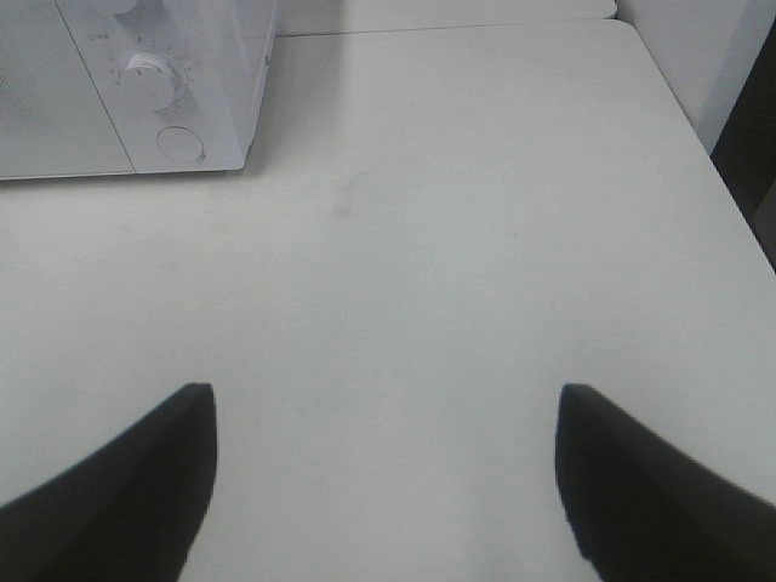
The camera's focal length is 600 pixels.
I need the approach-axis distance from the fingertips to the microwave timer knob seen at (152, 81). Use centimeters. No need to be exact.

35 cm

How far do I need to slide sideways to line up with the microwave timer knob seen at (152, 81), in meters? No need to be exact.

left: 0.16 m

